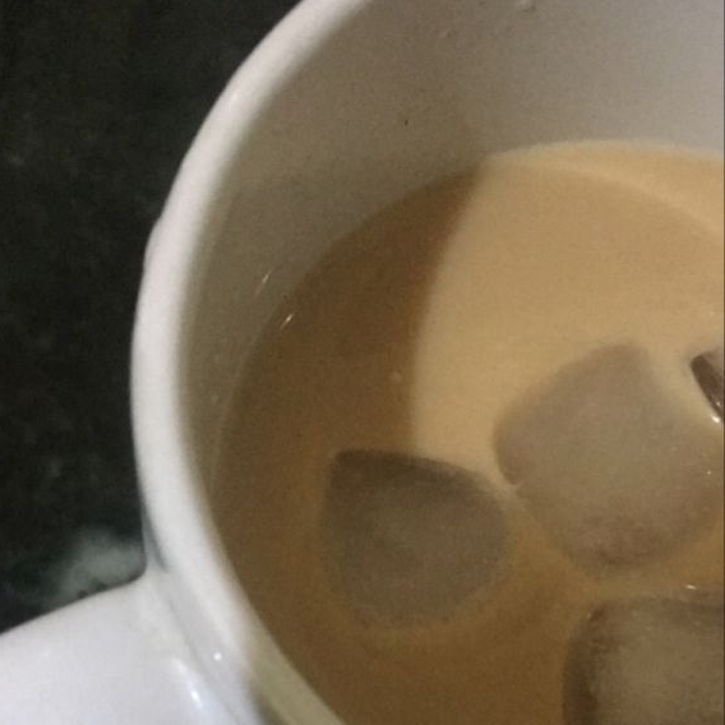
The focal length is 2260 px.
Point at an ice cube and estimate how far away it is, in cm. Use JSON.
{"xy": [612, 460], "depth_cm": 19.9}
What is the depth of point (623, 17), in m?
0.18
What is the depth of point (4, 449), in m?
0.23
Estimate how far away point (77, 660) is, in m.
0.14
